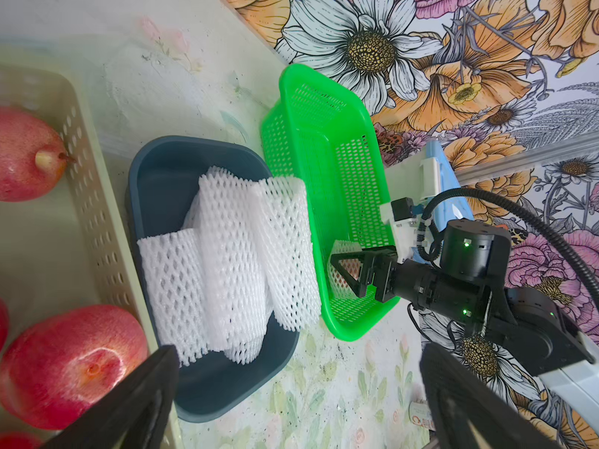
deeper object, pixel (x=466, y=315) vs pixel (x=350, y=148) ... Pixel (x=350, y=148).
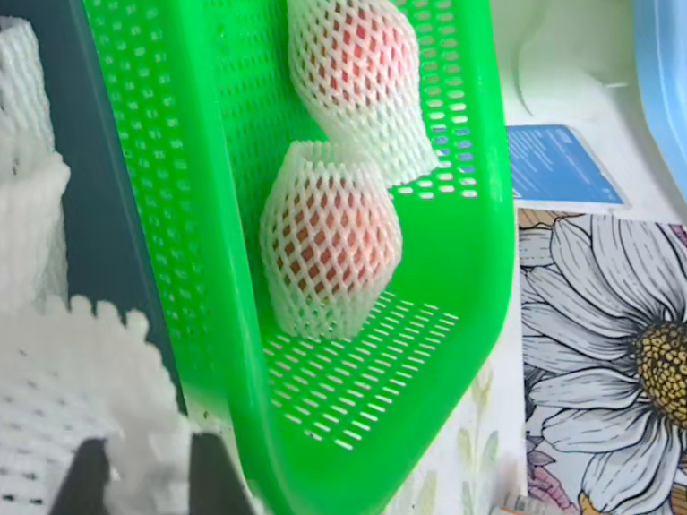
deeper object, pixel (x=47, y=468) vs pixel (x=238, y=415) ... Pixel (x=238, y=415).
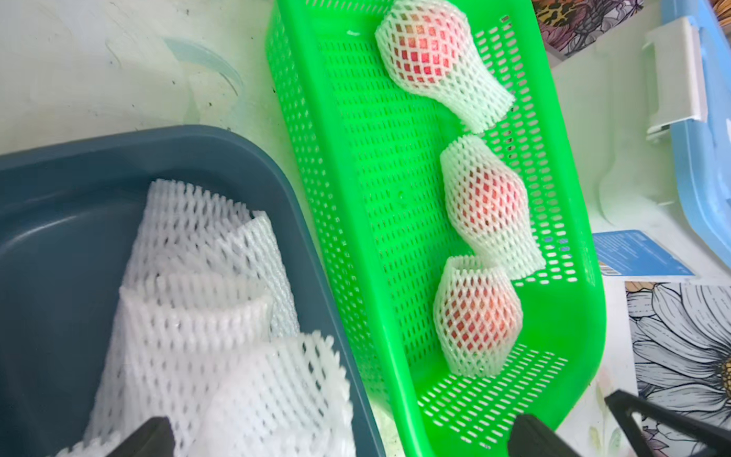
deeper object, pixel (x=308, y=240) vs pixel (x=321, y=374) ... Pixel (x=308, y=240).
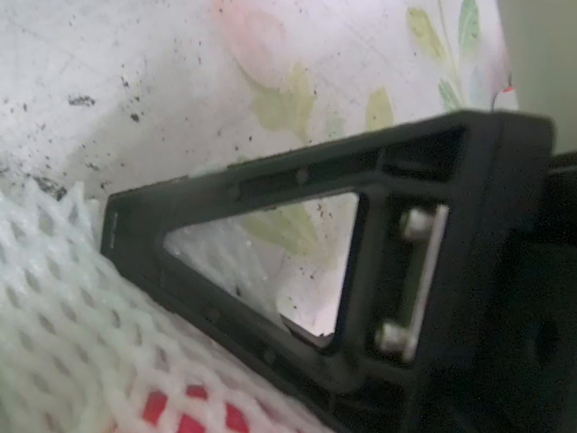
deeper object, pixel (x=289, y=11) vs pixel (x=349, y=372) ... Pixel (x=289, y=11).
